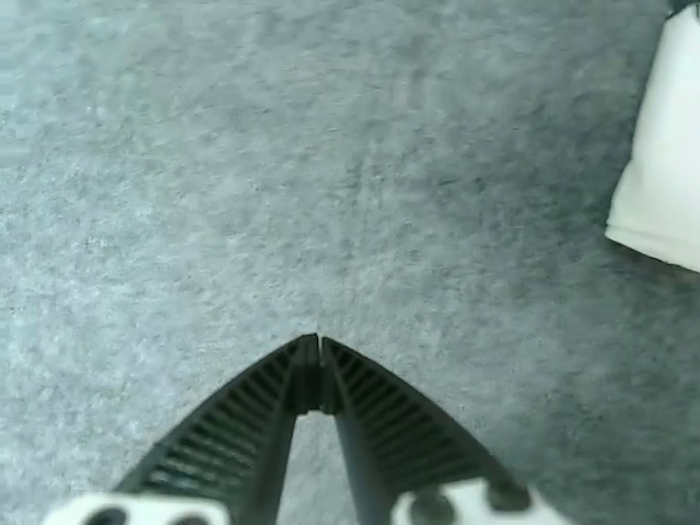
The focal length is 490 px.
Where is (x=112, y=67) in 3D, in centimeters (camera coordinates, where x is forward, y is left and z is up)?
(25.6, 12.2, 10.2)

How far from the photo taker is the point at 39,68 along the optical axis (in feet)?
0.86

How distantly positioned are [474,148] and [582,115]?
0.166 ft

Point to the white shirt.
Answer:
(666, 165)

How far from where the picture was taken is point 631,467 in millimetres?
239

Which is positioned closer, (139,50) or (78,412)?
(139,50)

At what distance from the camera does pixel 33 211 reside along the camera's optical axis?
0.27 meters

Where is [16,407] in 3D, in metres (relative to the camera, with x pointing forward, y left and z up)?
(0.279, 0.187, -0.081)

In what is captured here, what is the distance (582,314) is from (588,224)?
1.68 inches

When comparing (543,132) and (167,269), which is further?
(167,269)

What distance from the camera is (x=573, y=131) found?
0.757 feet

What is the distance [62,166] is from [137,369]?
4.54 inches

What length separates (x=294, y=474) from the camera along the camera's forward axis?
260mm

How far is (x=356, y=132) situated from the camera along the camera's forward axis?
243mm

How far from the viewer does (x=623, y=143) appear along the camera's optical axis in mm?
229

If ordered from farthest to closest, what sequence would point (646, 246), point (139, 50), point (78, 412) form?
point (78, 412), point (139, 50), point (646, 246)

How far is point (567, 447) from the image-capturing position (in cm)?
24.2

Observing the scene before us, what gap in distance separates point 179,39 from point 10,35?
0.318 ft
